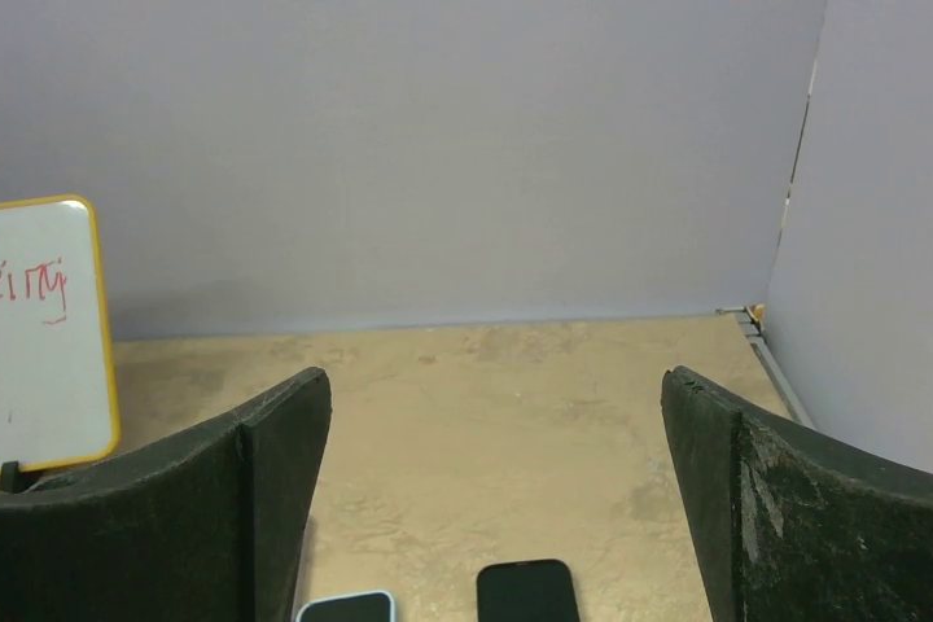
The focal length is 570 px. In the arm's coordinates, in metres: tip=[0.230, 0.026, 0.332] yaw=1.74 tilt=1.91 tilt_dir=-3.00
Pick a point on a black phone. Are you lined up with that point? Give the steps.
Black phone: at (528, 590)
Going straight down, the gripper lands: below the picture
Offset right in the picture ≈ -0.004 m
Offset up in the picture ≈ 0.138 m
Picture right, in the arm's axes = (cos(yaw), sin(yaw)) = (cos(1.74), sin(1.74)) = (-0.168, 0.986)
Picture up, in the arm's axes = (-sin(yaw), cos(yaw)) = (-0.986, -0.168)
Move = offset right × picture right + offset up × picture up = -0.004 × (-0.168, 0.986) + 0.138 × (-0.986, -0.168) = (-0.135, -0.027) m
Goal = tip + move = (0.230, 0.026) + (-0.135, -0.027) = (0.095, -0.001) m
Distance to move = √((-0.135)² + (-0.027)²) = 0.138 m
Lined up (within 0.02 m)? 0.138 ≥ 0.02, so no
